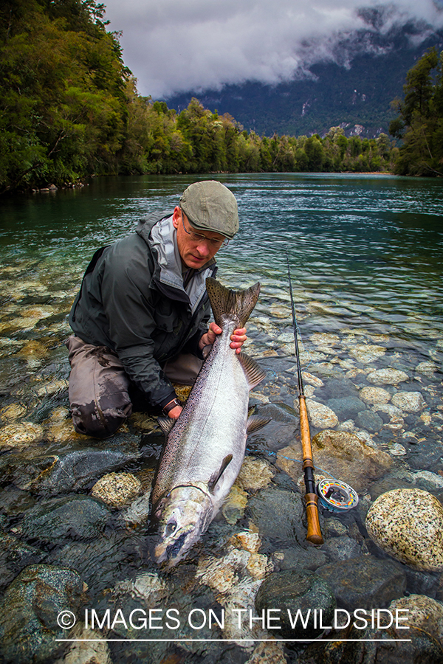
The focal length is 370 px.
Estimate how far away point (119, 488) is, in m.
2.701
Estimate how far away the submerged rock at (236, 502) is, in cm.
265.4
